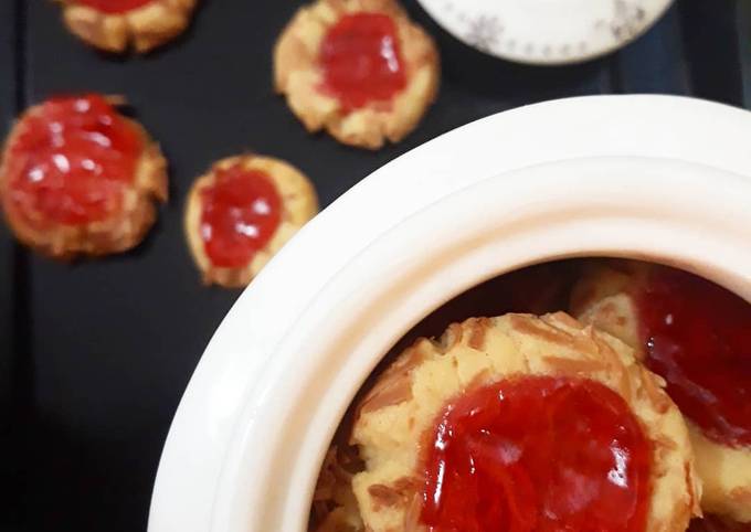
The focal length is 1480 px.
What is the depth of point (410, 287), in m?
0.346
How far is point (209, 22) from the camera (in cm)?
47.0
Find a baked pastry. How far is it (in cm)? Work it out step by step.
Position in the image: (245, 215)
Edge pixels: (197, 265), (293, 167)
Apparent span = sqrt((293 - 197)**2 + (265 - 167)**2) = 137 px
Actual span ~ 4.3 cm
Depth = focal length * actual span / apparent span = 1480 * 4.3 / 137 = 46.5 cm
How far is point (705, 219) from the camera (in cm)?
34.5
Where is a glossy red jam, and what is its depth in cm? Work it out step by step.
Position in the image: (72, 161)
Edge pixels: (18, 211), (120, 116)
Apparent span = sqrt((120 - 18)**2 + (211 - 116)**2) = 139 px
Actual span ~ 4.3 cm
Depth = focal length * actual span / apparent span = 1480 * 4.3 / 139 = 45.8 cm
